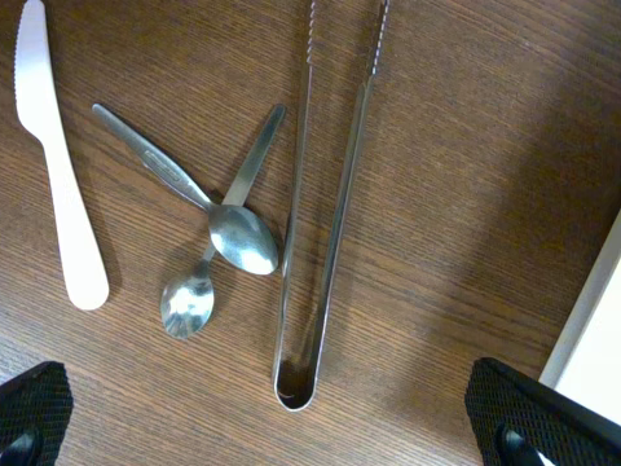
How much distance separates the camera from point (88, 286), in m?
0.214 meters.
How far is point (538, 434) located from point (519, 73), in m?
0.234 meters.
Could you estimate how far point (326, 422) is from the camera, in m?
0.232 meters.
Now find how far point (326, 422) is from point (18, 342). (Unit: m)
0.174 meters.
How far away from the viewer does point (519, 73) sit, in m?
0.254 meters.
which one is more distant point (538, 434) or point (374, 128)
Point (374, 128).
